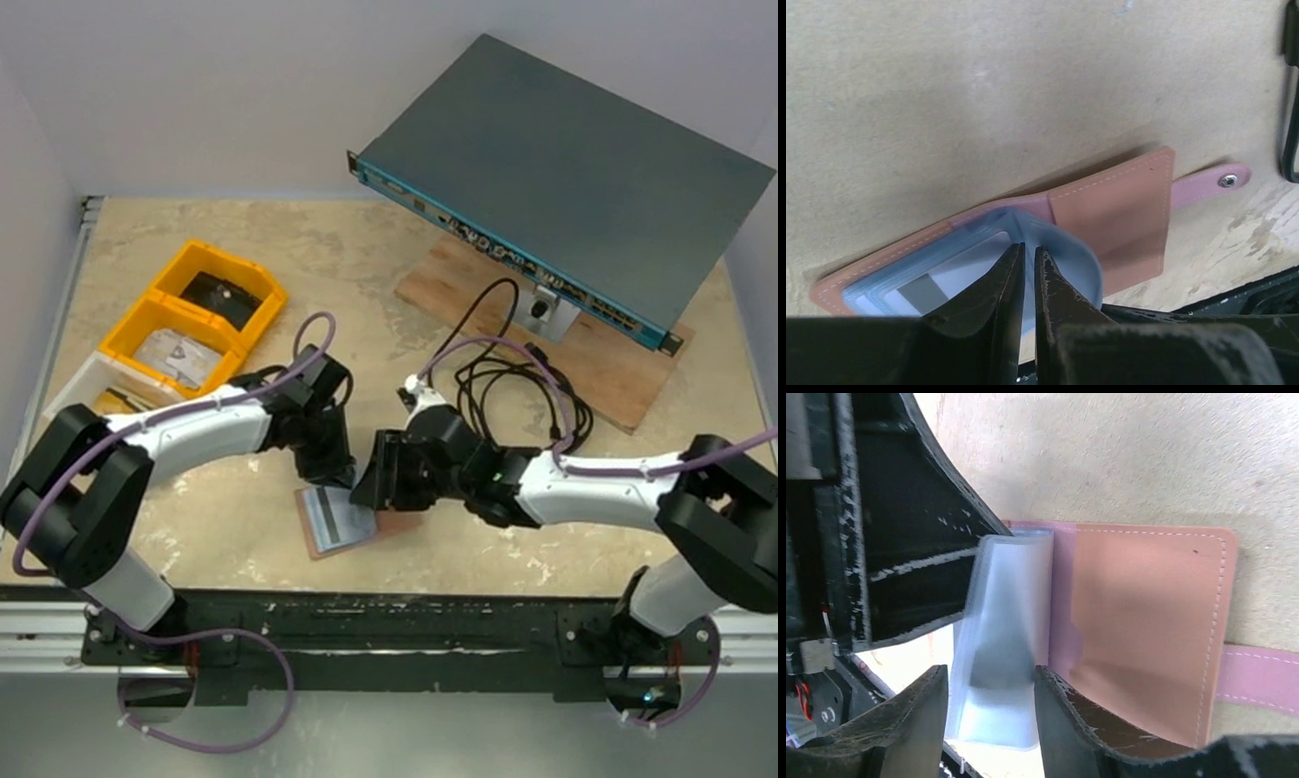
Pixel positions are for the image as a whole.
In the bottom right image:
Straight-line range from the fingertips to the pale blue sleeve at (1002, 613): 3cm.
